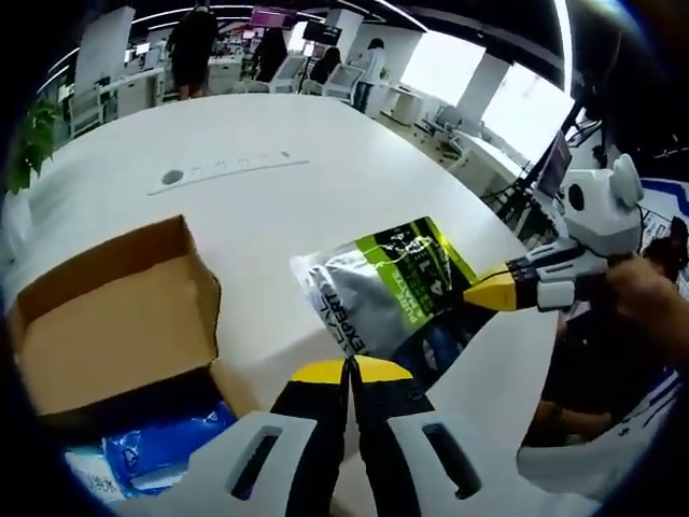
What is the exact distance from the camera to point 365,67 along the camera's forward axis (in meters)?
2.334

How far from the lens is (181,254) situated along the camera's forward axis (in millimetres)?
177

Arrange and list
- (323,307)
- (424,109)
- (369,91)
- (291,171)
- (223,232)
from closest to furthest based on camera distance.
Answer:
(323,307) → (223,232) → (291,171) → (369,91) → (424,109)

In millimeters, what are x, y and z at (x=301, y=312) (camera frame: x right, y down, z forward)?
(-48, 53, 208)

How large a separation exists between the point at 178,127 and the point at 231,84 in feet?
8.204

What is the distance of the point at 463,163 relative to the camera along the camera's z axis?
2099mm

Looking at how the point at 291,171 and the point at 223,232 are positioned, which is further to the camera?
the point at 291,171

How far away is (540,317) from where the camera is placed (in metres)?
0.327

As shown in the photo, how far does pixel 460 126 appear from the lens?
3192mm

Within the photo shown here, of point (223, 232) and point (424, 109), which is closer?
point (223, 232)

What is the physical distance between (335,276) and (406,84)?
5.696m

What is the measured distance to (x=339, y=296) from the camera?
5.47 inches

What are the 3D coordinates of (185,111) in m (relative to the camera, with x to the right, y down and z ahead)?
(-0.498, -0.434, 0.435)

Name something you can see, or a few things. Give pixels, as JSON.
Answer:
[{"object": "open brown cardboard shoe box", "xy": [108, 323]}]

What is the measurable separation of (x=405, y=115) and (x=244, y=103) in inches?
171.15

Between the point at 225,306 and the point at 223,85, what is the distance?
117.11 inches

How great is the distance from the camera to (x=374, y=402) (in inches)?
2.59

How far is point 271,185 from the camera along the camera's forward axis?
316 millimetres
